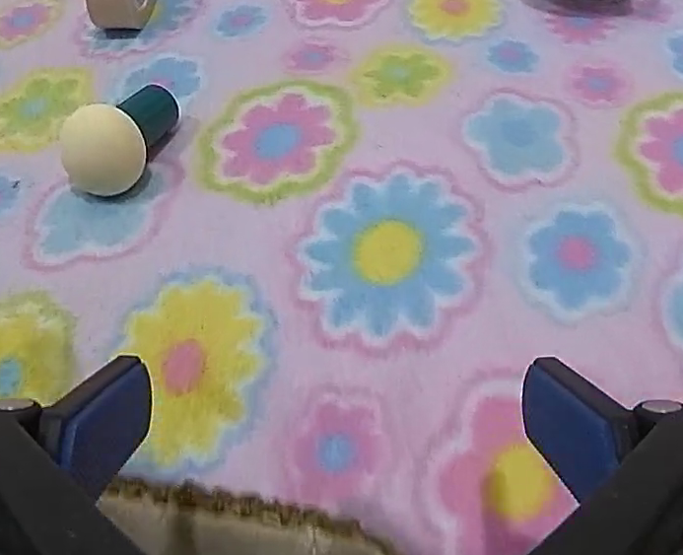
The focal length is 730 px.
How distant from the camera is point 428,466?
0.712 feet

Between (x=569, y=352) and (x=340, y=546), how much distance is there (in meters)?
0.096

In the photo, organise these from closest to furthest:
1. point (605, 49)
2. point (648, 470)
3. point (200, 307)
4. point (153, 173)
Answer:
point (648, 470) < point (200, 307) < point (153, 173) < point (605, 49)

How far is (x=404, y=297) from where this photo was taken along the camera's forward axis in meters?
0.254

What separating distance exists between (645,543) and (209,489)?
0.570ft

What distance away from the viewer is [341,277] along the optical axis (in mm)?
260

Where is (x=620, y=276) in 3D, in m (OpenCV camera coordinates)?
(0.099, 0.001, 0.250)

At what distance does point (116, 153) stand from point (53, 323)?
0.075m

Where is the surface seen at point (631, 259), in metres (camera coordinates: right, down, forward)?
(0.105, -0.005, 0.254)

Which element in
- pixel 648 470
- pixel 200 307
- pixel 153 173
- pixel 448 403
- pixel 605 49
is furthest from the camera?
pixel 605 49

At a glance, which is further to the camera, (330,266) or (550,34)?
(550,34)

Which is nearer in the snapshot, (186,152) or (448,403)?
(448,403)

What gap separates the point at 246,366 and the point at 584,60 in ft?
0.744

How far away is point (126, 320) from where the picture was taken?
0.818 ft

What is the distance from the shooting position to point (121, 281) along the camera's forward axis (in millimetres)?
259

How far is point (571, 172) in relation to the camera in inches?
11.35

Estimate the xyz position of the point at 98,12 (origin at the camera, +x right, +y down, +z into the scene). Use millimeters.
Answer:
(-133, -141, 365)

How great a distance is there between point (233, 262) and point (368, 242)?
50 mm

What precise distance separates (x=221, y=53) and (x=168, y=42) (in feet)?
0.112

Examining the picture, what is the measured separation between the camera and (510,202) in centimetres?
28.0

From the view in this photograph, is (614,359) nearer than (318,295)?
Yes

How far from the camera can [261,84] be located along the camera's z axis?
34.3cm

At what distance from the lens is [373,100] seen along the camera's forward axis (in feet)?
1.079
